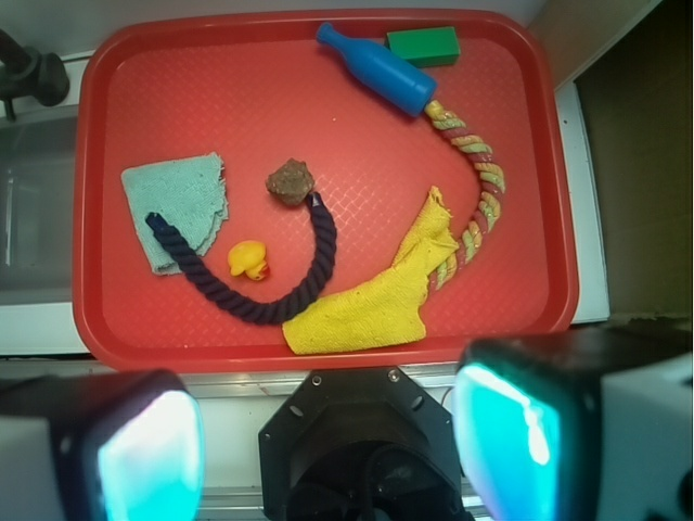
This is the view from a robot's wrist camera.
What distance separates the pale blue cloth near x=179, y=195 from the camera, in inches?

11.6 inches

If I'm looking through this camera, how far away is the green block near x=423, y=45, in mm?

305 millimeters

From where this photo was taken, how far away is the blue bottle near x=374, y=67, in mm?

293 millimeters

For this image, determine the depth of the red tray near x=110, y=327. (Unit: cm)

29.2 centimeters

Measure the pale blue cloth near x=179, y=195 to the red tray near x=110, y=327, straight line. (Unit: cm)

12.4 centimeters

